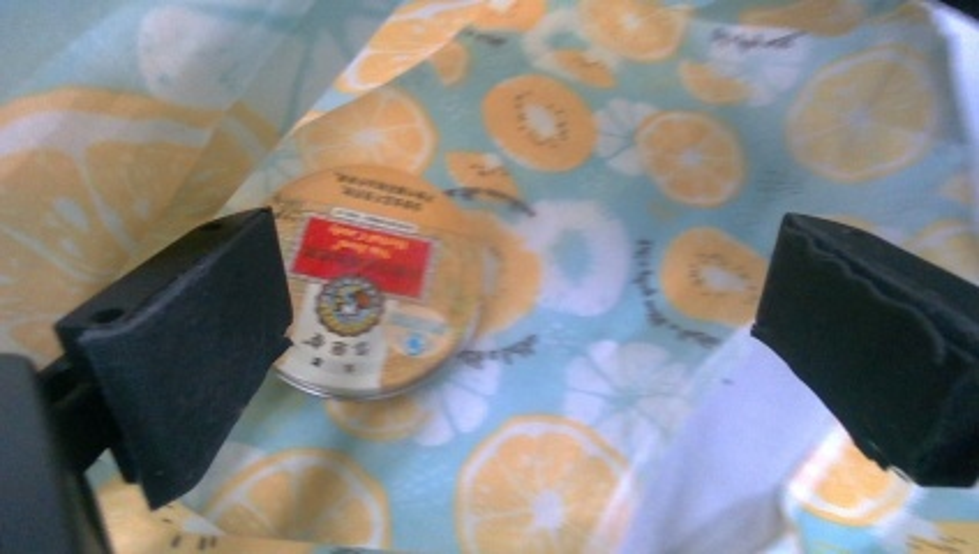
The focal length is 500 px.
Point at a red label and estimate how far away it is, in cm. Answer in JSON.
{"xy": [345, 250], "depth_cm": 14.2}
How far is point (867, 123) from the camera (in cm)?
19.3
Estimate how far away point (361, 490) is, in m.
0.138
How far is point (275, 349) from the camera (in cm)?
8.6
